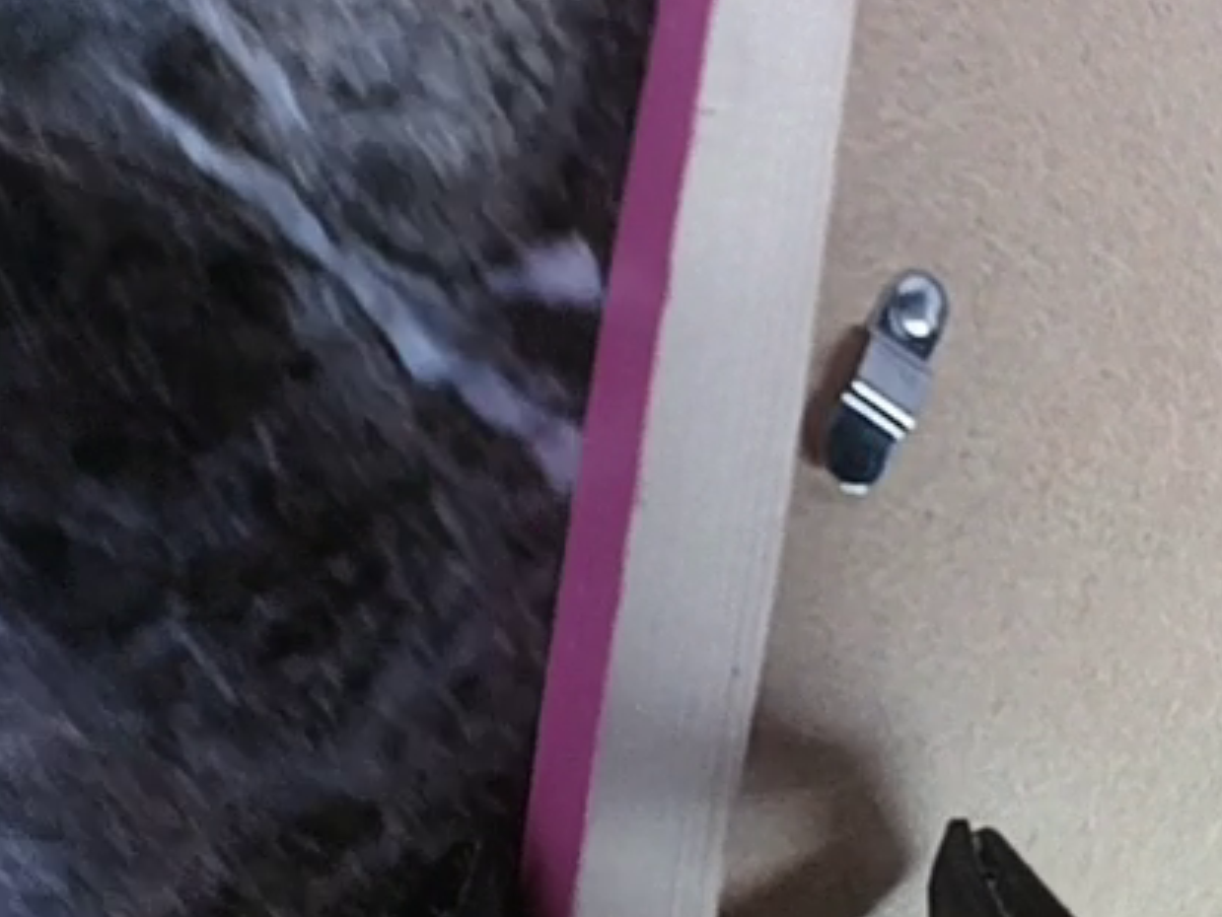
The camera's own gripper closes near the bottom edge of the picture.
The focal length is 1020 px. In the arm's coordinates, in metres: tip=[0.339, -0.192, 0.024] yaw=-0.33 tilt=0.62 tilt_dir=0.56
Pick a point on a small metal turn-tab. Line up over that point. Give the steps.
Small metal turn-tab: pixel (886, 394)
Going straight down, the gripper lands at: (729, 884)
Gap right in the image: about 0.021 m
Gap up in the image: about 0.050 m
Image right, in the arm's axes = (cos(yaw), sin(yaw)) = (cos(-0.33), sin(-0.33)) = (0.946, -0.324)
Image up, in the arm's axes = (-sin(yaw), cos(yaw)) = (0.324, 0.946)
Move = gap right * image right + gap up * image up = 0.021 * (0.946, -0.324) + 0.050 * (0.324, 0.946) = (0.036, 0.040) m
New position = tip + move = (0.339, -0.192) + (0.036, 0.040) = (0.375, -0.152) m
Length of the move = sqrt(0.036^2 + 0.040^2) = 0.054 m
Already lined up (within 0.02 m)? 0.054 >= 0.02, so no
